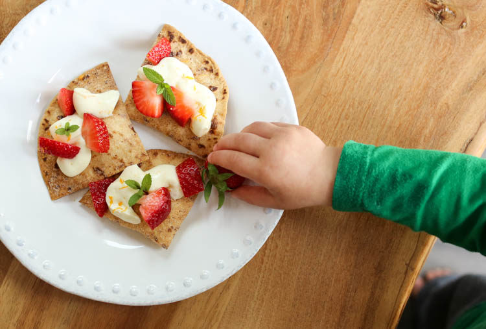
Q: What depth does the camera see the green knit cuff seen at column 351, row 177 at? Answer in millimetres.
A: Somewhere near 374 mm.
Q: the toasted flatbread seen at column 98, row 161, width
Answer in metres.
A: Around 0.09 m, I'd say.
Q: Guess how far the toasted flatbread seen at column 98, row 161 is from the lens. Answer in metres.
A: 0.43 m from the camera.
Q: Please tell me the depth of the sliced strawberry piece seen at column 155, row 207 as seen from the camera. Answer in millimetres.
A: I'd say 408 mm.
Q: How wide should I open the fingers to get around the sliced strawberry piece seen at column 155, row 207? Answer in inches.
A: Best guess: 1 in.
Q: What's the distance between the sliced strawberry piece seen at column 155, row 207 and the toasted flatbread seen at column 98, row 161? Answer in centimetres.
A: 6 cm or so.
